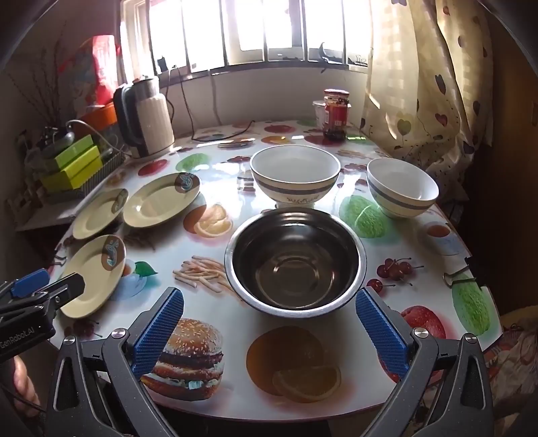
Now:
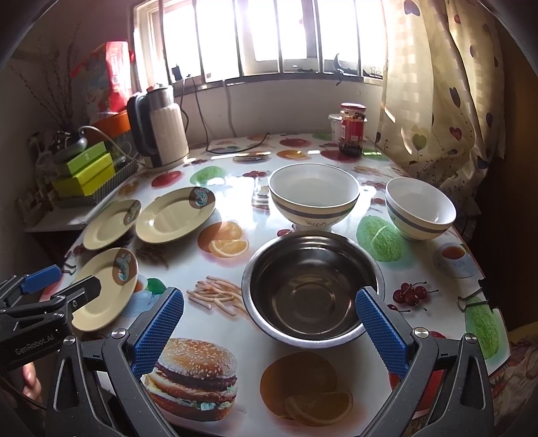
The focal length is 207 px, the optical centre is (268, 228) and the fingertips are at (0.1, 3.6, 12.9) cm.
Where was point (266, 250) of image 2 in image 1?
[247, 226]
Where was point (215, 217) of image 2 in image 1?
[199, 200]
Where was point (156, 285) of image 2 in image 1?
[144, 268]
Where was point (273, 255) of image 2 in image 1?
[255, 232]
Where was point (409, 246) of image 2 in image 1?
[392, 224]
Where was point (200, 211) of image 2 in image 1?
[185, 195]
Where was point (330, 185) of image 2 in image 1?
[310, 163]
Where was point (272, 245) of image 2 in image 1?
[253, 222]
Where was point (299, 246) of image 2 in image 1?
[281, 223]
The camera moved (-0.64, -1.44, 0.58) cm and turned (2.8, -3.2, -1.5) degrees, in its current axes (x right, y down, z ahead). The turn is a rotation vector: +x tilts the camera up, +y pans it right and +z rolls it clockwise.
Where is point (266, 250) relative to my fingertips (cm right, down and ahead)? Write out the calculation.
In image 1: (247, 226)
Lens distortion: small
With the camera's turn undone = (247, 226) rotated by (-2.8, 3.2, 1.5) degrees = (259, 236)
Parallax in y = 236 - 250 = -14 px
Pixels from centre = 236 - 228 = 8 px
Depth = (focal length · move down - pixels from centre · move ahead) / parallax = (207 · (-1.44) - 8 · 0.58) / (-14) = (-298.08 - 4.64) / (-14) = -302.72 / (-14) = 21.6 cm
Right of the camera = (x - centre x) · depth / focal length = (266 - 268) · 21.6 / 207 = -0.2 cm
Down from the camera = (y - centre y) · depth / focal length = (250 - 228) · 21.6 / 207 = 2.3 cm
From the fingertips = (right, down, depth) - fingertips = (-0.2, 2.3, 21.6) - (0.1, 3.6, 12.9) = (-0.3, -1.3, 8.7) cm
Between the fingers? no
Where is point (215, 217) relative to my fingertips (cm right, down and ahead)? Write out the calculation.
In image 1: (199, 200)
Lens distortion: small
With the camera's turn undone = (199, 200) rotated by (-2.8, 3.2, 1.5) degrees = (213, 209)
Parallax in y = 209 - 217 = -8 px, too small to triangulate
Depth ≈ 32.4 cm
Right of the camera ≈ -8.6 cm
Down from the camera ≈ -1.7 cm
From the fingertips = (right, down, depth) - fingertips = (-8.6, -1.7, 32.4) - (0.1, 3.6, 12.9) = (-8.7, -5.3, 19.5) cm
Between the fingers? no
